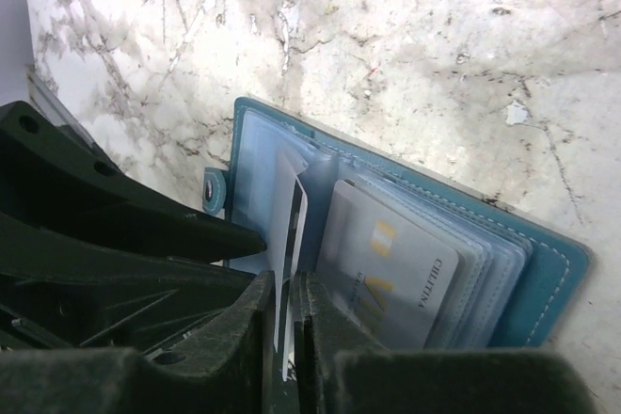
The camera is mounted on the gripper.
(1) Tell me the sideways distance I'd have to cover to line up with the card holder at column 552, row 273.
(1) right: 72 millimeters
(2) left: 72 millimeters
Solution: 1
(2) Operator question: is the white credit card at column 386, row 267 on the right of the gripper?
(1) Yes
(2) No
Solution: 1
